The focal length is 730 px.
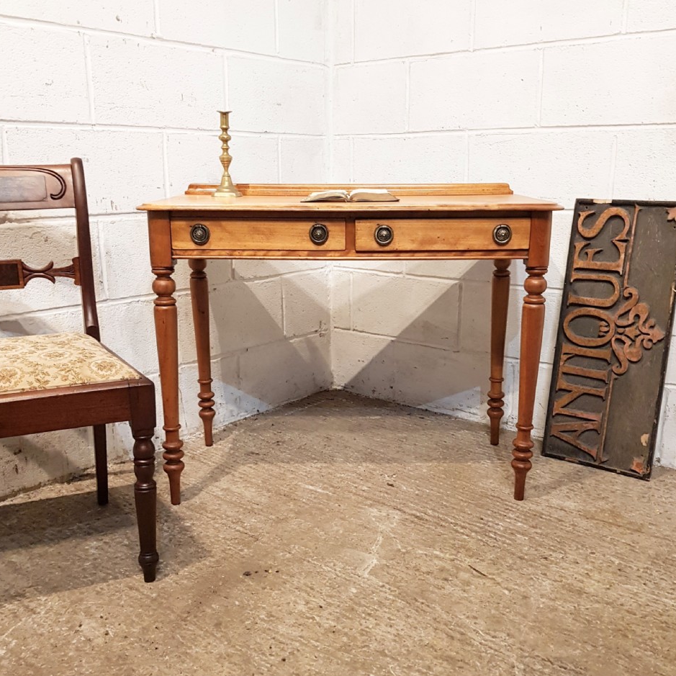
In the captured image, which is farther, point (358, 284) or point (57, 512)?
point (358, 284)

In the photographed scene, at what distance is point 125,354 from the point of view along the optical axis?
2.16 meters

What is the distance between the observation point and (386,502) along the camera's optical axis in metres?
1.91

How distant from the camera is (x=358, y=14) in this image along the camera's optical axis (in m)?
2.54

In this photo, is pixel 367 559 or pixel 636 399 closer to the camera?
pixel 367 559

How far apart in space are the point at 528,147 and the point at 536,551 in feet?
4.00

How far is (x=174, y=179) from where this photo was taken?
2197mm

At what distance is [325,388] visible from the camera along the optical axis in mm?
2880

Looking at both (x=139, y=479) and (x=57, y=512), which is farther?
(x=57, y=512)

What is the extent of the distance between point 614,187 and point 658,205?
0.46 ft

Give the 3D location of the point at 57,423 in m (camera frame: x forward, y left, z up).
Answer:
(1.39, 0.53, -0.16)

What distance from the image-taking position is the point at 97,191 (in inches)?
79.2

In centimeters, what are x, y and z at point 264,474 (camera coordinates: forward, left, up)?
(210, 21, -39)

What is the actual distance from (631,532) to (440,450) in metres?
0.65

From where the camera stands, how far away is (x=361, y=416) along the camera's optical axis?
2.57 metres

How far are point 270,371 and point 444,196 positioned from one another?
955mm

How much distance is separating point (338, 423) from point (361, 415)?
0.12m

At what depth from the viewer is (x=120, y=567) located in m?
1.61

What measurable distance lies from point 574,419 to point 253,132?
1.37m

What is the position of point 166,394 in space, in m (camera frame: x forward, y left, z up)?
(1.82, 0.43, -0.14)

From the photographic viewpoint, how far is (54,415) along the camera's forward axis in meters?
1.38

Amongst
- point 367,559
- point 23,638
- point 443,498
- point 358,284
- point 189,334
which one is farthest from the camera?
point 358,284

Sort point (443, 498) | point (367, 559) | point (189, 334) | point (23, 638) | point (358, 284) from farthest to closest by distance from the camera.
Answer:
point (358, 284) → point (189, 334) → point (443, 498) → point (367, 559) → point (23, 638)
